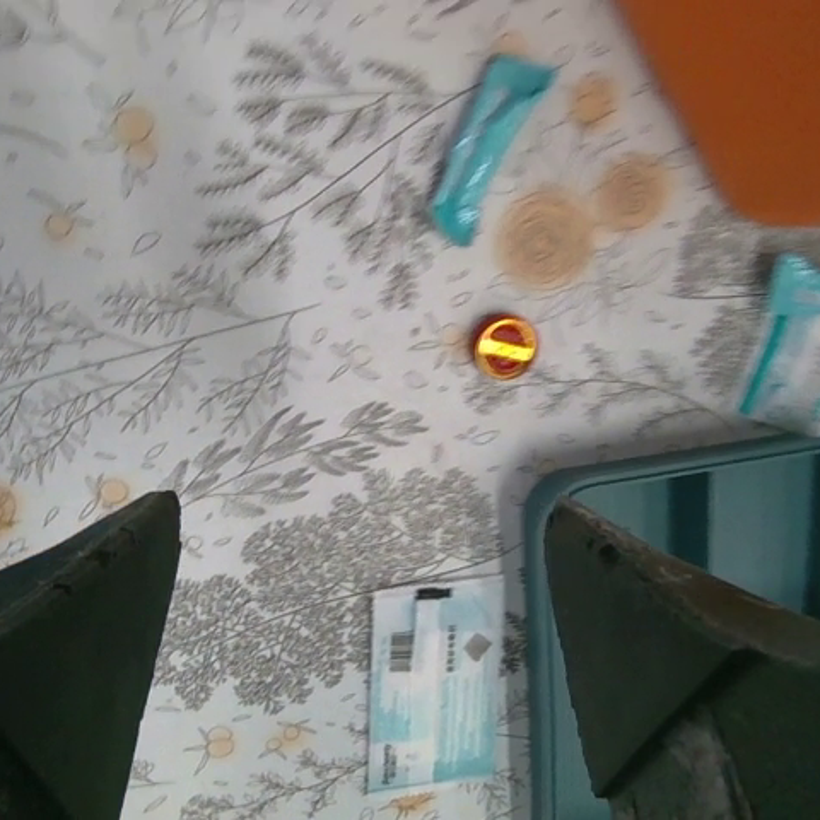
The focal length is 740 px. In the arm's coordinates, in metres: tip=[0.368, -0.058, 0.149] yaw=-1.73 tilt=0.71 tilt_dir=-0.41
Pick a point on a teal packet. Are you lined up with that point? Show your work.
Teal packet: at (516, 81)
Going straight down, the gripper lands at: (286, 400)
Offset right in the image ≈ 0.085 m
Offset up in the image ≈ 0.117 m
Image right, in the arm's axes = (cos(yaw), sin(yaw)) = (cos(-1.73), sin(-1.73)) = (-0.159, -0.987)
Image up, in the arm's axes = (-sin(yaw), cos(yaw)) = (0.987, -0.159)
Move = offset right · image right + offset up · image up = 0.085 · (-0.159, -0.987) + 0.117 · (0.987, -0.159) = (0.102, -0.102) m
Goal = tip + move = (0.368, -0.058) + (0.102, -0.102) = (0.470, -0.160) m
Distance to move = √(0.102² + (-0.102)²) = 0.144 m
Lined up (within 0.02 m)? 0.144 ≥ 0.02, so no
